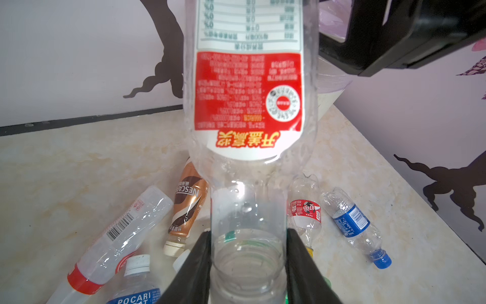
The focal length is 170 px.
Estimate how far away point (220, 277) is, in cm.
7.8
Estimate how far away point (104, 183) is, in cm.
33.1
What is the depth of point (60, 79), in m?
0.35
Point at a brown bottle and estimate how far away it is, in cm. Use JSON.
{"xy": [191, 191], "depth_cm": 30.2}
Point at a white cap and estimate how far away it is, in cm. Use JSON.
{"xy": [137, 262], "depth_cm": 24.2}
